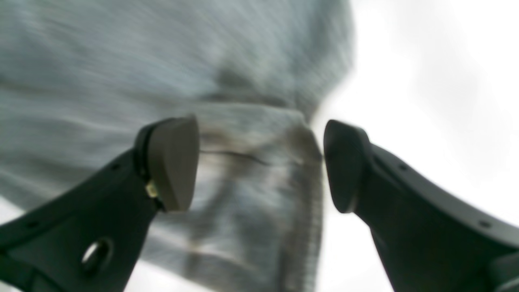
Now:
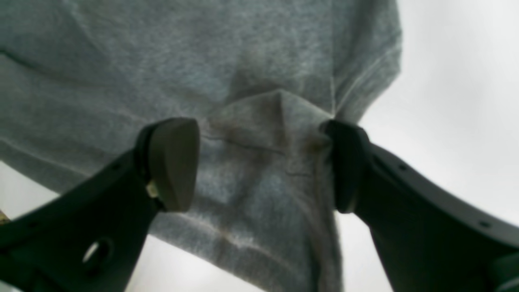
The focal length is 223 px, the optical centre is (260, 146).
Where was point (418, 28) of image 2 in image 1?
[367, 22]
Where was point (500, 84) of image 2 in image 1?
[448, 75]
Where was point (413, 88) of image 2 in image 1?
[366, 83]
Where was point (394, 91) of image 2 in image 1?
[348, 87]
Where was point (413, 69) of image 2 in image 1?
[364, 64]
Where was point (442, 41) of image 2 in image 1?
[391, 35]
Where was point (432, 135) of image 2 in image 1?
[386, 129]
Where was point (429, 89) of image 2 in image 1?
[381, 83]
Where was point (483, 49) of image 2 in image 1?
[430, 41]
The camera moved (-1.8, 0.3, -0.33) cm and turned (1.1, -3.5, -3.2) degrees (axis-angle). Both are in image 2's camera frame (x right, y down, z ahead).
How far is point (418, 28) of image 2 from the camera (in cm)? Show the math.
Same point in image 1: (367, 22)
Lens distortion: small
With the camera's turn undone = (367, 22) rotated by (-1.1, 3.5, 3.2) degrees = (390, 30)
Disparity in x = 390 − 418 = -28 px
Pixels from centre = 390 − 260 = 130 px
Depth = (focal length × move right − pixels from centre × move ahead) ÷ disparity = (223 × (-1.8) − 130 × (-0.33)) ÷ (-28) = (-401.4 − (-42.9)) ÷ (-28) = -358.5 ÷ (-28) = 12.8 cm
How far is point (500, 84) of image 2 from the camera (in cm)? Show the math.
Same point in image 1: (448, 75)
Lens distortion: too large to triangulate
Depth ≈ 11.7 cm
